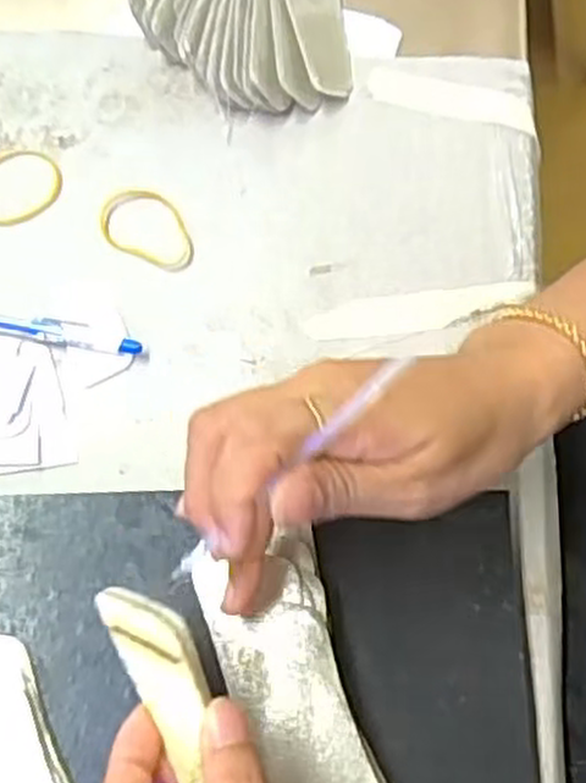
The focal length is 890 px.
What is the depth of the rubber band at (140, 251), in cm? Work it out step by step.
Endpoints: (99, 215), (194, 256)
Actual size ~ 5.2 cm
Size in pixels = sqrt((194 - 99)**2 + (256 - 215)**2) = 103 px
Distance = focal length * actual size / size in pixels = 890 * 5.2 / 103 = 44.9 cm
